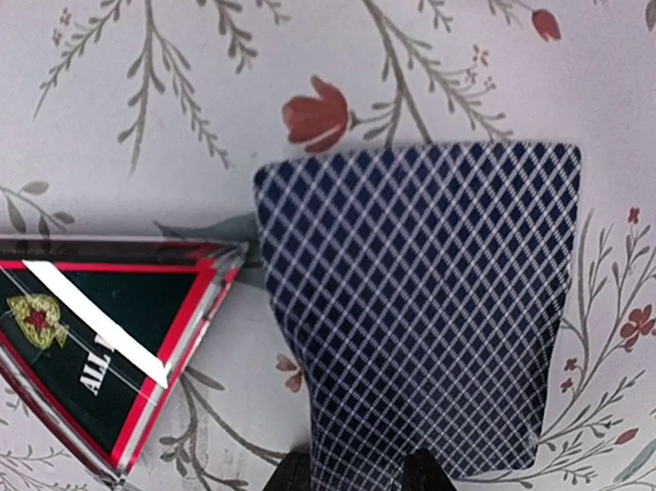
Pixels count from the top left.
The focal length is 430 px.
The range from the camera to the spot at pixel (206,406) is 8.5 cm.
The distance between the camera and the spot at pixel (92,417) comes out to 7.6 cm.
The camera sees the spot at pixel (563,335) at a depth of 8.9 cm.
